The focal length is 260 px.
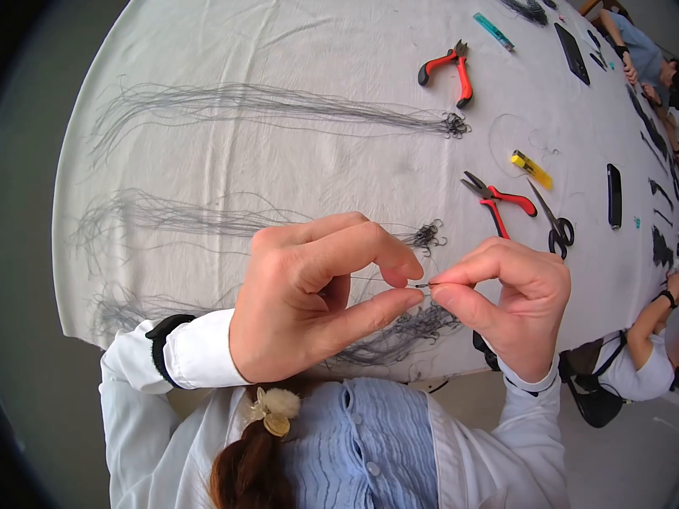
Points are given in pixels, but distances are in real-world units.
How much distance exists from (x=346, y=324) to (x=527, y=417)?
0.909 ft

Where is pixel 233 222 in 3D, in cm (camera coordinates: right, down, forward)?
(-10.5, -3.2, 24.2)

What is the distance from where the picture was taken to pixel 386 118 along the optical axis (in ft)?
0.81

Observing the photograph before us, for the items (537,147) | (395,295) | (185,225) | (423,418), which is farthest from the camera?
(537,147)

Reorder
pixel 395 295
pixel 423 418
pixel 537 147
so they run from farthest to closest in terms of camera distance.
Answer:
pixel 537 147, pixel 423 418, pixel 395 295

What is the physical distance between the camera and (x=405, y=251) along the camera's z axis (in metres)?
0.12

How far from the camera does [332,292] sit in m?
0.15

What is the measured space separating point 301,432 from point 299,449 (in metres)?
0.02

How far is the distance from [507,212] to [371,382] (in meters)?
0.26

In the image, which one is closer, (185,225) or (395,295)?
(395,295)

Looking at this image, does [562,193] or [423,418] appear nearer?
[423,418]

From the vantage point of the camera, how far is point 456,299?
126 millimetres

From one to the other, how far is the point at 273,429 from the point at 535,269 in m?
0.19

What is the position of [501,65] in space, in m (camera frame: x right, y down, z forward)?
(0.228, -0.286, 0.253)

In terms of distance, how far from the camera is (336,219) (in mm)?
127

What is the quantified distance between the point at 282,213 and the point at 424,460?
0.25m

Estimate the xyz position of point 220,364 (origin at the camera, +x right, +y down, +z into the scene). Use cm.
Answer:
(-7.0, 6.2, 12.9)

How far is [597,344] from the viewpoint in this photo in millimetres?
609

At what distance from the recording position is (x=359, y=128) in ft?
0.81

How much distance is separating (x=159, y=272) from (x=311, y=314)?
0.22 metres

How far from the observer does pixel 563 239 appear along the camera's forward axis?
0.933 feet

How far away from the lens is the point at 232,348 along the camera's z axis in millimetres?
129
